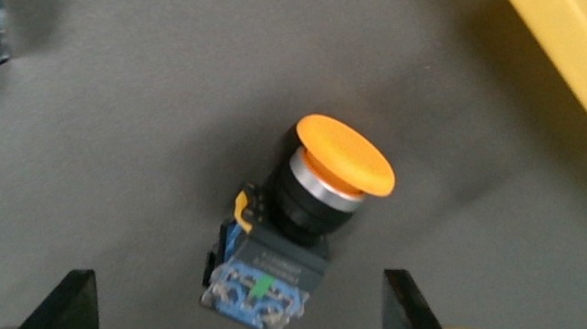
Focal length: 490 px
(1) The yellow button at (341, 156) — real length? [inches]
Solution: about 1.5 in
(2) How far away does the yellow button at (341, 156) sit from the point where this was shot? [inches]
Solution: about 6.4 in
